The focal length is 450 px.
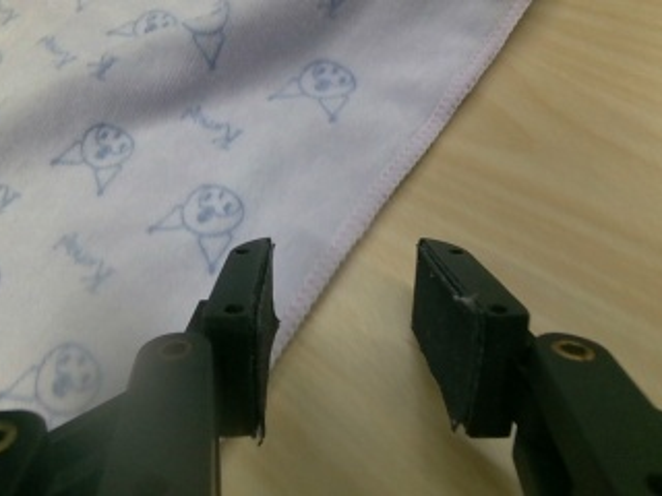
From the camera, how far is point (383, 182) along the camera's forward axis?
137 mm

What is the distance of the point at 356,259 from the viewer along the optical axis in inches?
5.04

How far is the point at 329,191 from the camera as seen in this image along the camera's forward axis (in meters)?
0.14

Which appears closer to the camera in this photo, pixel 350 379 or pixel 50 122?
pixel 350 379

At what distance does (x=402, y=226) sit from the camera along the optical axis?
132 millimetres

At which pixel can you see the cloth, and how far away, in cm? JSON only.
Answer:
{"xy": [23, 125], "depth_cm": 16.8}

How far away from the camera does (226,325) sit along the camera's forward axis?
72 millimetres

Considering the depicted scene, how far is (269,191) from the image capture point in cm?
14.3

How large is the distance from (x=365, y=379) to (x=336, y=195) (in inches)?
2.17

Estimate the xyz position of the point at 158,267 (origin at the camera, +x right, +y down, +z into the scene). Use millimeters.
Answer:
(-52, 6, 132)

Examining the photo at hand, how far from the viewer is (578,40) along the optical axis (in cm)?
16.3

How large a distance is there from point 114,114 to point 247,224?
7.7 cm

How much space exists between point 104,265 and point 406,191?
9.5 cm

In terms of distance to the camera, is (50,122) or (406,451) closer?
(406,451)

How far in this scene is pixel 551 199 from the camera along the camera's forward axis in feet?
0.46

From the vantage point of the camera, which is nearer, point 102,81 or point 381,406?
point 381,406

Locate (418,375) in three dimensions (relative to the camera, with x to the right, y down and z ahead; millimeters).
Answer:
(24, 34, 123)

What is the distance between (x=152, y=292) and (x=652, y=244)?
5.57 inches
